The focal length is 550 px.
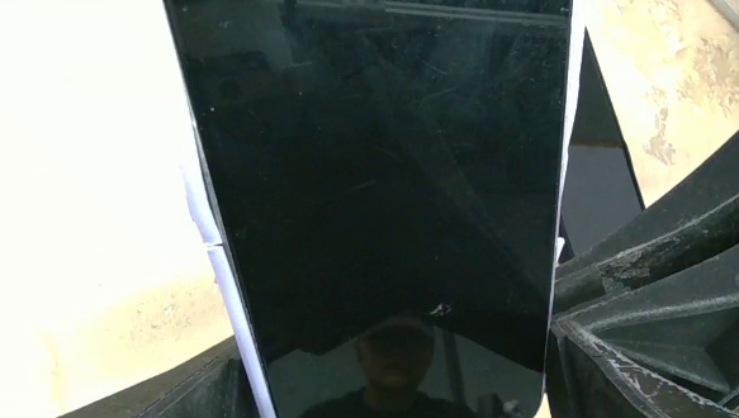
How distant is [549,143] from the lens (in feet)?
0.34

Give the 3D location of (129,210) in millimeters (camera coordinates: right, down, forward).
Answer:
(-93, 1, 228)

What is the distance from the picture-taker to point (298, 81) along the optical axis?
0.289ft

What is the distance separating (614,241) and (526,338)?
0.06m

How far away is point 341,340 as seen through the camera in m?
0.10

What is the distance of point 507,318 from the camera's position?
0.11 metres

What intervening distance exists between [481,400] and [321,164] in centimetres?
6.5

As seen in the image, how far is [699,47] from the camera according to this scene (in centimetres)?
39.1

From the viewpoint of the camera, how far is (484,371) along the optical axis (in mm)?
115

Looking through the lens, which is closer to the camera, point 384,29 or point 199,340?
point 384,29

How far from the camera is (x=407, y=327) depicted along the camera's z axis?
0.351ft

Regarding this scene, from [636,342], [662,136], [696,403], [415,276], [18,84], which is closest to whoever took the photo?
[696,403]

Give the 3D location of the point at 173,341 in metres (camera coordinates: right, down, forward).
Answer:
(-0.078, 0.053, 0.227)

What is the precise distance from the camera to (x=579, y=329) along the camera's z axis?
0.419 feet

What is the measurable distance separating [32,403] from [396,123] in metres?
0.19

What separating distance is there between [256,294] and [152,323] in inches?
5.76

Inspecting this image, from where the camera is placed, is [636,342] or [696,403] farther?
[636,342]

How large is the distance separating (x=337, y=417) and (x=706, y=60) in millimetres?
419

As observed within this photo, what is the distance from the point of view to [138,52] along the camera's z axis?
0.778ft

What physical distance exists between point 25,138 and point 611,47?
0.33 metres

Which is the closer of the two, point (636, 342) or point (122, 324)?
point (636, 342)

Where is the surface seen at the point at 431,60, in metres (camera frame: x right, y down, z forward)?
(0.011, -0.025, 0.093)

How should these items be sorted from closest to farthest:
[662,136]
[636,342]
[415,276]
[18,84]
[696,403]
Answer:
[696,403] → [415,276] → [636,342] → [18,84] → [662,136]
